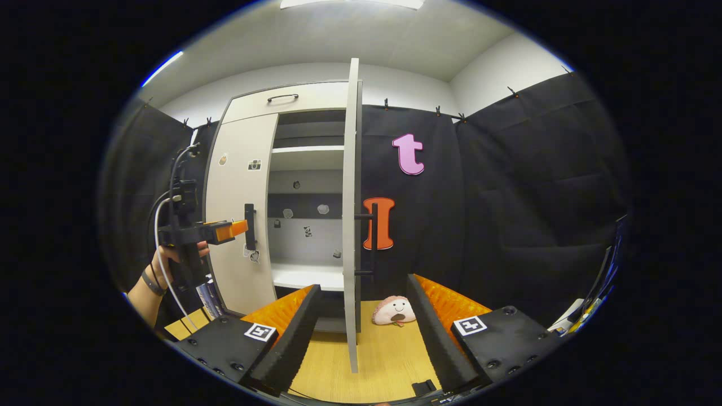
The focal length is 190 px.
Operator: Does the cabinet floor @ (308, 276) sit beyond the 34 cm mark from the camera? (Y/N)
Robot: Y.
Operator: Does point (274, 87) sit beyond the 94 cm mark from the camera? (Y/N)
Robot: N.
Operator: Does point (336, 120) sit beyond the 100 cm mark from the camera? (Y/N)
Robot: N.
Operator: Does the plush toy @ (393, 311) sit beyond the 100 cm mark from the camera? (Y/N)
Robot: N.
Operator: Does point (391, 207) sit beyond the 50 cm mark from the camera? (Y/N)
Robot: Y.
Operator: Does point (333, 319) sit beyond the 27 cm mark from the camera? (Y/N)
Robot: Y.
